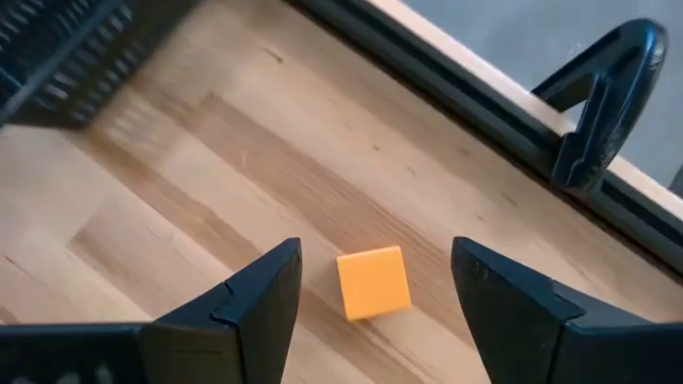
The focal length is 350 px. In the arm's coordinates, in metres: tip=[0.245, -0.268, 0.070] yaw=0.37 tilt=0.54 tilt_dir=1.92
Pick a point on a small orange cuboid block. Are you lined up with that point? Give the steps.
Small orange cuboid block: at (374, 278)
Going straight down, the gripper lands at: (370, 253)
Offset right in the picture ≈ 0.002 m
Offset up in the picture ≈ -0.011 m
Picture right, in the arm's axes = (cos(yaw), sin(yaw)) = (cos(0.37), sin(0.37)) = (0.932, 0.362)
Picture up, in the arm's axes = (-sin(yaw), cos(yaw)) = (-0.362, 0.932)
Move = offset right * picture right + offset up * picture up = 0.002 * (0.932, 0.362) + (-0.011) * (-0.362, 0.932) = (0.006, -0.010) m
Goal = tip + move = (0.245, -0.268) + (0.006, -0.010) = (0.251, -0.278) m
Distance to move = sqrt(0.006^2 + (-0.010)^2) = 0.012 m
Lined up (within 0.02 m)? 0.012 < 0.02, so yes
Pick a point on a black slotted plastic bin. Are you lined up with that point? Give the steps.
Black slotted plastic bin: at (77, 43)
Going straight down, the gripper lands at: (370, 253)
Offset right in the picture ≈ -0.132 m
Offset up in the picture ≈ 0.092 m
Picture right, in the arm's axes = (cos(yaw), sin(yaw)) = (cos(0.37), sin(0.37)) = (0.932, 0.362)
Picture up, in the arm's axes = (-sin(yaw), cos(yaw)) = (-0.362, 0.932)
Move = offset right * picture right + offset up * picture up = -0.132 * (0.932, 0.362) + 0.092 * (-0.362, 0.932) = (-0.156, 0.038) m
Goal = tip + move = (0.245, -0.268) + (-0.156, 0.038) = (0.089, -0.230) m
Distance to move = sqrt((-0.156)^2 + 0.038^2) = 0.161 m
Lined up (within 0.02 m)? 0.161 >= 0.02, so no
